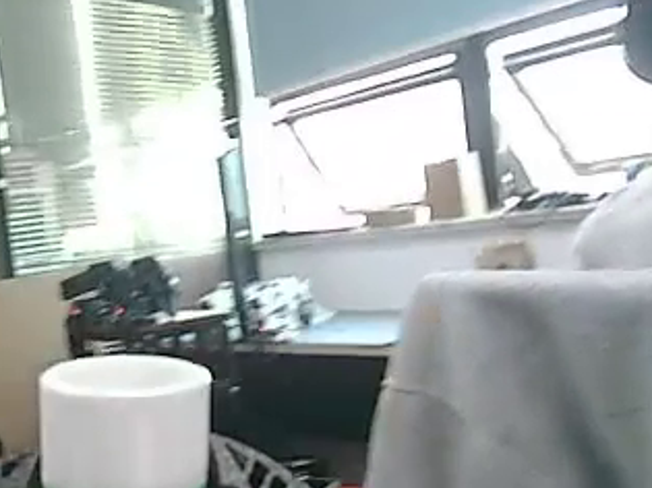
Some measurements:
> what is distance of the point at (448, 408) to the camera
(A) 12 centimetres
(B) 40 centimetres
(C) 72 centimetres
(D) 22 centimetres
C
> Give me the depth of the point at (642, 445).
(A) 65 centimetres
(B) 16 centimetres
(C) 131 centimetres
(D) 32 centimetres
A
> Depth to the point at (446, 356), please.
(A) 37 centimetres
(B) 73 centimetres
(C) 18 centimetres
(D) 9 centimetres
B
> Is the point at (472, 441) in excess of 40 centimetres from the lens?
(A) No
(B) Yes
B
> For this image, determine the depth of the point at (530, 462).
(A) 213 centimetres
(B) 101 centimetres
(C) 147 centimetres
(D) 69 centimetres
D
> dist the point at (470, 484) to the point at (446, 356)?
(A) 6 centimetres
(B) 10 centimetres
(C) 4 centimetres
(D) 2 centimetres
B
